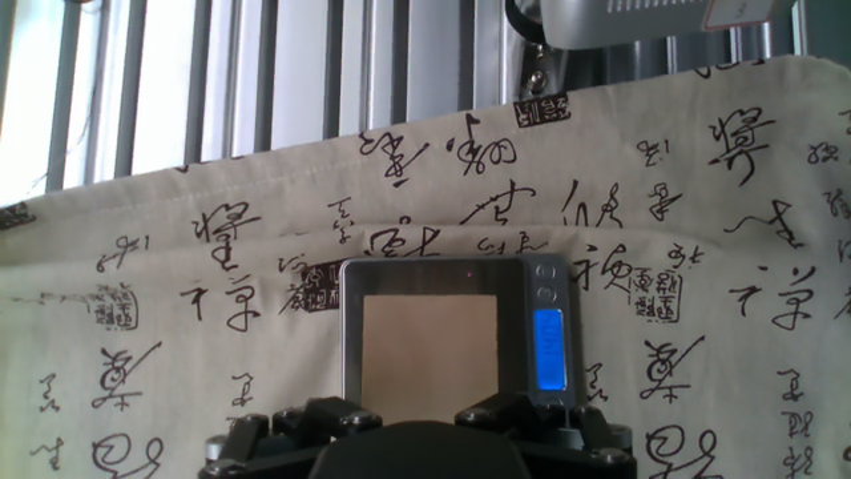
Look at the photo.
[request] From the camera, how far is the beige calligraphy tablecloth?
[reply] ~34.2 centimeters
